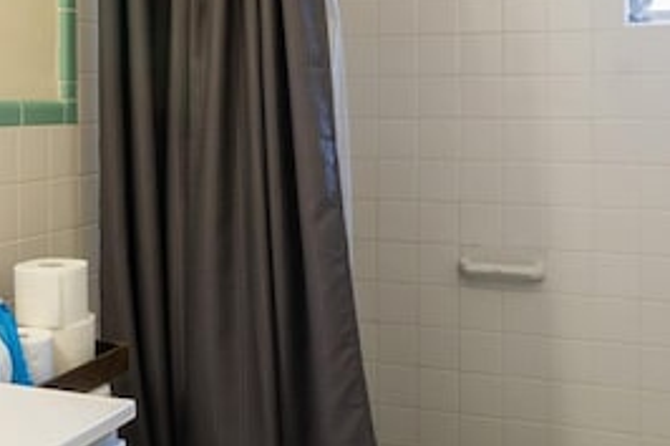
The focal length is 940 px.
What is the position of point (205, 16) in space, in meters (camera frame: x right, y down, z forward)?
(-0.27, -0.43, 1.91)

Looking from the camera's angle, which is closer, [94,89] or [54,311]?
[54,311]

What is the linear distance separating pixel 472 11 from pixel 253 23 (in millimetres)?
907

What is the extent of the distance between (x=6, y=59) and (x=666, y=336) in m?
1.78

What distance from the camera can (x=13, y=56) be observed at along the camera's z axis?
182 centimetres

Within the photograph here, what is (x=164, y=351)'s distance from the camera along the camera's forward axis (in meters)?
2.00

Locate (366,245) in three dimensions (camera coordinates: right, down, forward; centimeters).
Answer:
(9, 6, 276)

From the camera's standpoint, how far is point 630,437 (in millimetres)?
2601

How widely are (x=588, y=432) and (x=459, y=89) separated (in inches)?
38.4

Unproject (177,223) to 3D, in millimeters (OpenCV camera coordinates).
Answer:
(-331, -1, 1954)

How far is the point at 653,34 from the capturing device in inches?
96.7

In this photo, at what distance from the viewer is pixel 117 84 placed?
6.33ft

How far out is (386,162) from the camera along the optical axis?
270cm

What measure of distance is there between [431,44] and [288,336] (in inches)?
41.6

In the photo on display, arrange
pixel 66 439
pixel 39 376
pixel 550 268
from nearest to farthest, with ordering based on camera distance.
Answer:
pixel 66 439 → pixel 39 376 → pixel 550 268

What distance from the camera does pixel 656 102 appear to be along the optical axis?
2479 mm

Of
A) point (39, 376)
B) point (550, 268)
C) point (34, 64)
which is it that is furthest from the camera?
point (550, 268)

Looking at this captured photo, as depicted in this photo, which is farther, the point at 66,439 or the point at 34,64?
the point at 34,64

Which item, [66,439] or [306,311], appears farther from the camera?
[306,311]

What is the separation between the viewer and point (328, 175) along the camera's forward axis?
74.3 inches

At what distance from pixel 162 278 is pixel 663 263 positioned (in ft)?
4.33

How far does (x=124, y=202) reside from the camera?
196 centimetres

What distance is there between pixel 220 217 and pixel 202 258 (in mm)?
90
